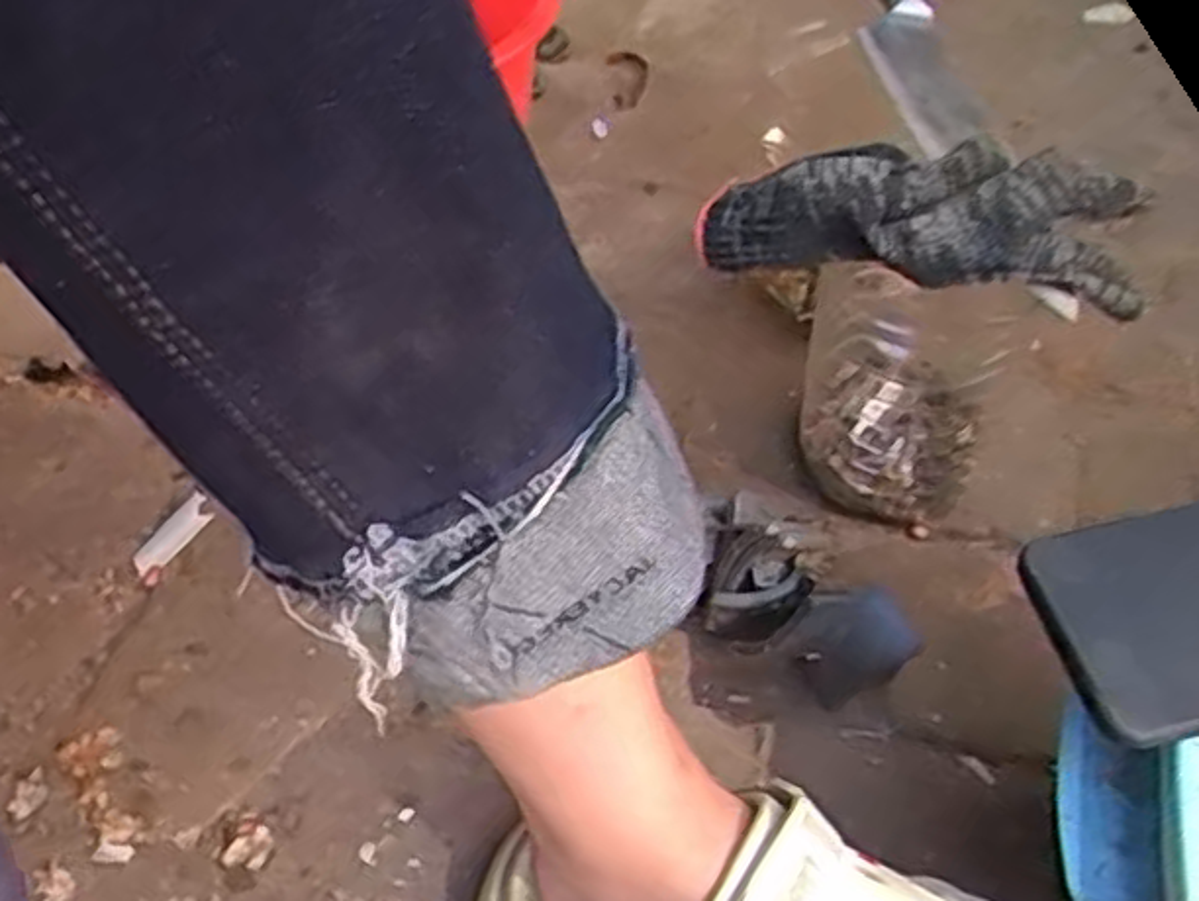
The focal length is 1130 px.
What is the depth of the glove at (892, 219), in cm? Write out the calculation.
Opposite edges: (694, 237), (1139, 292)
Actual size ≈ 18.3 cm
Apparent size = √((1139 - 694)² + (292 - 237)²) = 448 px
Depth = focal length × actual size / apparent size = 1130 × 18.3 / 448 = 46.2 cm
